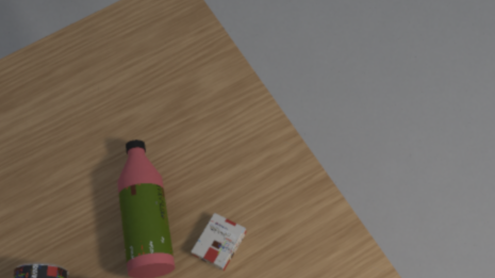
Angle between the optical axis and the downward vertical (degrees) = 28
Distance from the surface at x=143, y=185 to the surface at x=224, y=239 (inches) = 6
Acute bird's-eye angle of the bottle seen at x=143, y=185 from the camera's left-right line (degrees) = 80
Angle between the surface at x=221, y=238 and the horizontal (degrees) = 0
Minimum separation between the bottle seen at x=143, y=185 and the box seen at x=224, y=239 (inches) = 1
